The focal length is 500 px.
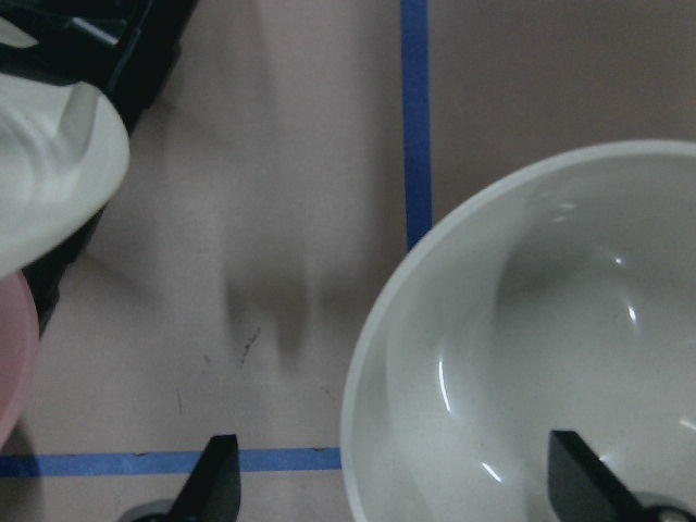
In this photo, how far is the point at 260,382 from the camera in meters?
0.205

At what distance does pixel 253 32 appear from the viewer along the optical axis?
18.3 cm

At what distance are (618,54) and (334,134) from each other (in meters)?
0.108

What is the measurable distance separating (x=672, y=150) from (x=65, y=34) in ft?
0.618

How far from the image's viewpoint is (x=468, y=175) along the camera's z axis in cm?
19.0

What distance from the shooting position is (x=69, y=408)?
0.680 ft

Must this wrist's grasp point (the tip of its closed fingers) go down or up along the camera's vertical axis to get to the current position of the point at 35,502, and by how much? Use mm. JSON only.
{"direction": "down", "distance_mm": 45}

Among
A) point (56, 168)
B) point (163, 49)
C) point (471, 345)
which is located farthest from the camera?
point (471, 345)

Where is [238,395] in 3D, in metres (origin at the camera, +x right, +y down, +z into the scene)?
(-0.046, 0.054, 0.206)

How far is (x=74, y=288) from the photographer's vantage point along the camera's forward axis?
19.9cm

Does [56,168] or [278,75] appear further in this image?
[278,75]

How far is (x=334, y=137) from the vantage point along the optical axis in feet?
0.618

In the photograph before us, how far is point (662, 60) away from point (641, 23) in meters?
0.016

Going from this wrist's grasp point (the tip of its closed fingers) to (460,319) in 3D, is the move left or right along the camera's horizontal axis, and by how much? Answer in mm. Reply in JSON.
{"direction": "right", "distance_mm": 31}

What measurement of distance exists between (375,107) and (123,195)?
101mm

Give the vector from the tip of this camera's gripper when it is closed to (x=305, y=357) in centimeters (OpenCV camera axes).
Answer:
(-3.1, -2.0, 4.3)

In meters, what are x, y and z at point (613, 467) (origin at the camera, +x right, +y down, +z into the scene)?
(0.108, 0.083, 0.206)

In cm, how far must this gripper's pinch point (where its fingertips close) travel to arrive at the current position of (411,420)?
3.4

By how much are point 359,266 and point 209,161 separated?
0.070 metres

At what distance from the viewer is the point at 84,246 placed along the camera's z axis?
19.6 centimetres

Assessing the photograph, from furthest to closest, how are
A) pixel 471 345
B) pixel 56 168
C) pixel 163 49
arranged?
pixel 471 345 → pixel 163 49 → pixel 56 168

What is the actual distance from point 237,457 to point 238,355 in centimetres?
6.3

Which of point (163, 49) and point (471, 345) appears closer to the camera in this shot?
point (163, 49)

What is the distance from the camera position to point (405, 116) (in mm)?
187

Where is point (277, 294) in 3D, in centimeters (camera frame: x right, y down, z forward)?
(-2.9, 1.2, 19.9)

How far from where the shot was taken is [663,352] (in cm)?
19.8
